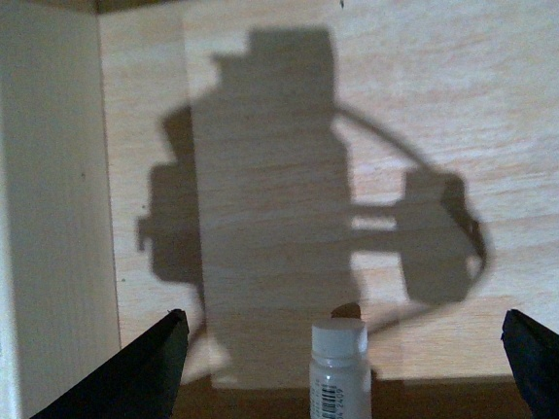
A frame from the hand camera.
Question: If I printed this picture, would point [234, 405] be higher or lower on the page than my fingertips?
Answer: In the picture, point [234, 405] appears lower than the fingertips.

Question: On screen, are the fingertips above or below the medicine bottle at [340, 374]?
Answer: The fingertips appear above the medicine bottle at [340, 374] in the camera image.

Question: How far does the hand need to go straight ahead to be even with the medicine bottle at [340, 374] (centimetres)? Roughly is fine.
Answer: 4 centimetres or so.

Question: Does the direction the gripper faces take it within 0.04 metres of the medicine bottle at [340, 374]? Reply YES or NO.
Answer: NO

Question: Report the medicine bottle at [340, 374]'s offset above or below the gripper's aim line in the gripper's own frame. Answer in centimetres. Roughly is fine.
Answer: You'd move 7 centimetres down.

